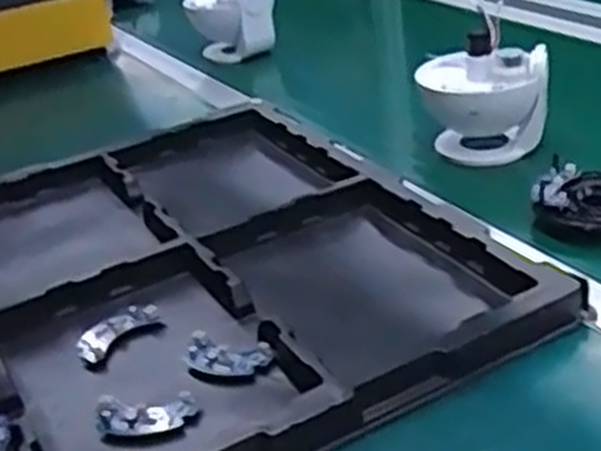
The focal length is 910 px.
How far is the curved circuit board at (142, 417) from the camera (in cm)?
55.9
